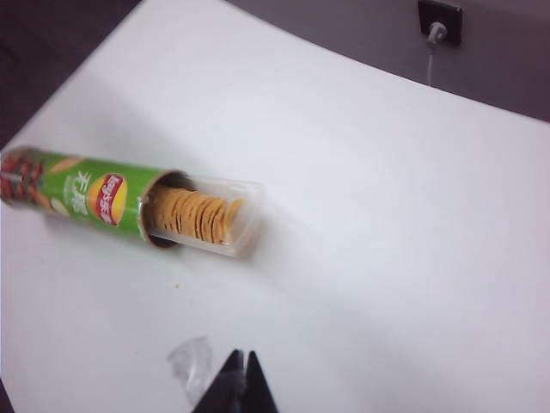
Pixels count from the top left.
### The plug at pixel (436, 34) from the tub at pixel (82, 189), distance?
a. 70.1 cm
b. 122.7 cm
a

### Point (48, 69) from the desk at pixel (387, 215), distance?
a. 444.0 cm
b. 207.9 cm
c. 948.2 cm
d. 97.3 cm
b

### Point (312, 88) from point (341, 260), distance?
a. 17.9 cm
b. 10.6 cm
a

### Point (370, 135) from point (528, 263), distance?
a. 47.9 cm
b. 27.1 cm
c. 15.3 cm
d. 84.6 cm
c

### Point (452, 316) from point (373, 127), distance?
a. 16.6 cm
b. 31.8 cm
a

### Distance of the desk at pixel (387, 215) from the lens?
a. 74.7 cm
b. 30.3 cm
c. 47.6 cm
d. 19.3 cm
b

